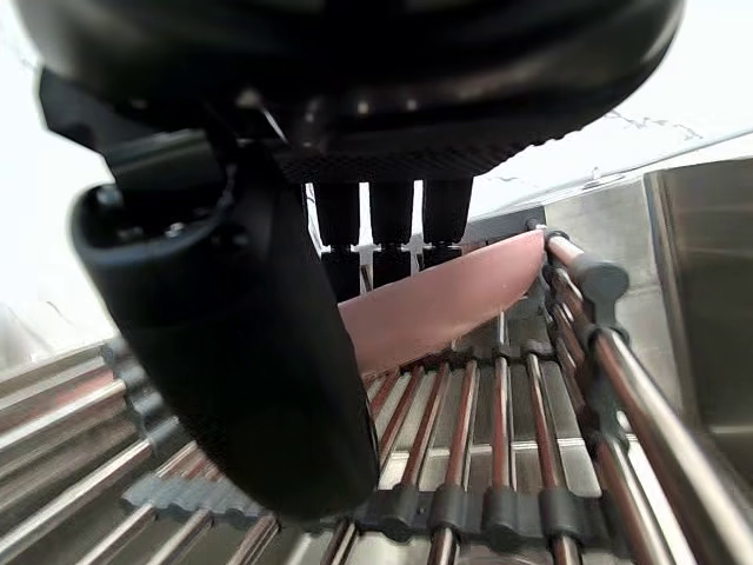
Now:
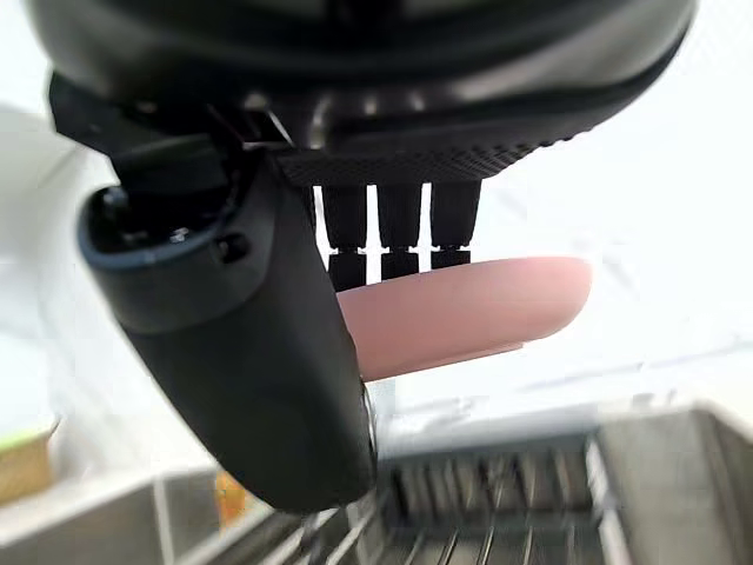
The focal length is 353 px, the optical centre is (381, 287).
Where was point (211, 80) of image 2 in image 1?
on the gripper
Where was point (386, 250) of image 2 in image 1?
moved
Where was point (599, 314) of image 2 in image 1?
hidden
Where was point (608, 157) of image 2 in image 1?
out of view
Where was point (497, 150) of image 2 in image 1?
on the gripper
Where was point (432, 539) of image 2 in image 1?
hidden
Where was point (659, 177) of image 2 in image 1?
out of view
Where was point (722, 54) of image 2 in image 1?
out of view
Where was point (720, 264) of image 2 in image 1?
[666, 67]
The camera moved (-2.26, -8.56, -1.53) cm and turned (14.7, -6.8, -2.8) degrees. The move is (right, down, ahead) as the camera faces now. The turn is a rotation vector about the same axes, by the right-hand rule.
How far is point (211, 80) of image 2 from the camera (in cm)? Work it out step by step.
Same point in image 1: it moves with the camera, so can't triangulate
Depth ≈ 4.3 cm
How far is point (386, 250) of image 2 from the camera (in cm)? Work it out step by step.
Same point in image 1: it moved, so can't triangulate
Depth ≈ 13.6 cm
